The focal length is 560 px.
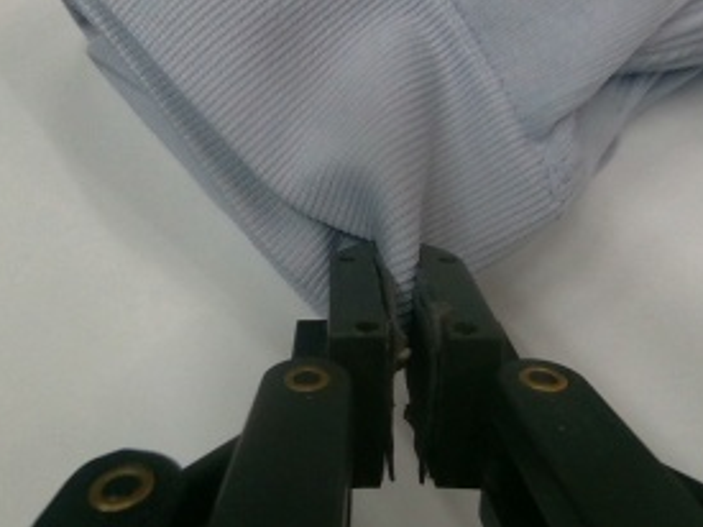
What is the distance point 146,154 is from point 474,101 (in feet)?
0.301

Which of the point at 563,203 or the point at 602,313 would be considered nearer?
the point at 563,203

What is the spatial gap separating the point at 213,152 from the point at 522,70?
5.4cm

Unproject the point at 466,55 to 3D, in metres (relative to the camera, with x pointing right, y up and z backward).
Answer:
(0.019, 0.034, -0.092)

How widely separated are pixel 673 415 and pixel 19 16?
0.680 ft

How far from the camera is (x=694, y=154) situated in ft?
0.476

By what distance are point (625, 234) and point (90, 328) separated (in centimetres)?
12.9

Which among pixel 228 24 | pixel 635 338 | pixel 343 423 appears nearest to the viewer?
pixel 343 423

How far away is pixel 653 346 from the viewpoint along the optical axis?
12.5cm

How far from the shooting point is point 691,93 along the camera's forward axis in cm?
15.3

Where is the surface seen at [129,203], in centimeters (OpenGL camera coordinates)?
(-5.7, 1.5, -14.0)

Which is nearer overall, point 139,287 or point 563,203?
point 563,203

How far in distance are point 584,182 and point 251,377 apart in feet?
0.257

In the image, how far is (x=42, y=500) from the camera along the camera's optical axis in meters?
0.114

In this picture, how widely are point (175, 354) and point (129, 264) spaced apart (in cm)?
2.6

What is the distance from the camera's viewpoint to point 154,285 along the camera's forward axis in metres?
0.132

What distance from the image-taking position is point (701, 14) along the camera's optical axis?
0.097m

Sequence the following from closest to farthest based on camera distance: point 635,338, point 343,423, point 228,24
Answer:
point 343,423 → point 228,24 → point 635,338

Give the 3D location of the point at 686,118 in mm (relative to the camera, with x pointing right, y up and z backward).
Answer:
(89, 39, -150)

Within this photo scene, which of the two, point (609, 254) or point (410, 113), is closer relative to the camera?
point (410, 113)

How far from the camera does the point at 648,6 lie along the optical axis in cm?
8.9

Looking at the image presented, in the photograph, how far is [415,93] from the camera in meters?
0.090

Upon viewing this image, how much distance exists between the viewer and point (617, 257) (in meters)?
0.134
